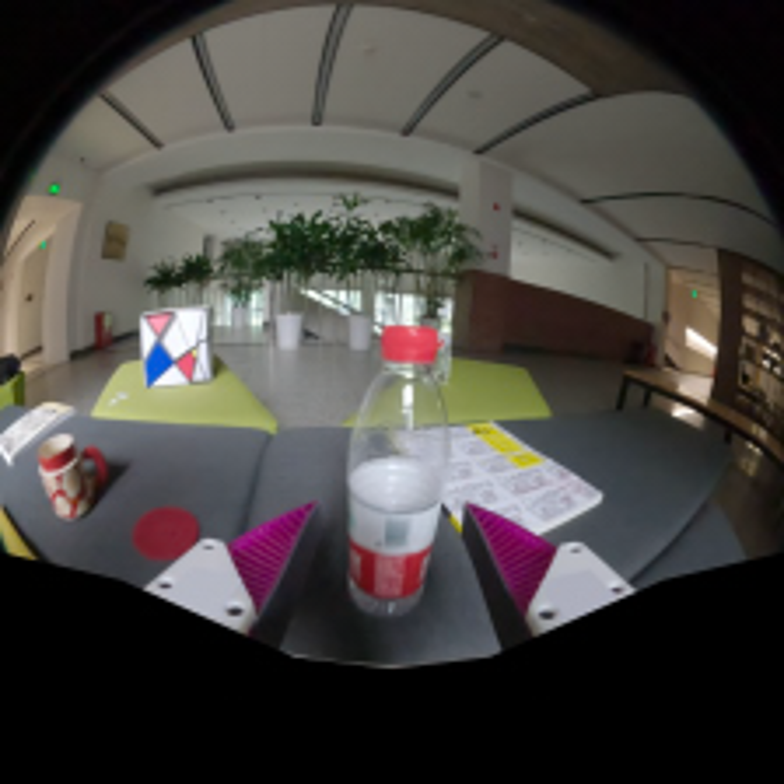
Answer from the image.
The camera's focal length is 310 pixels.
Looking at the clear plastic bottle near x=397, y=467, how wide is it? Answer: 0.059 meters.
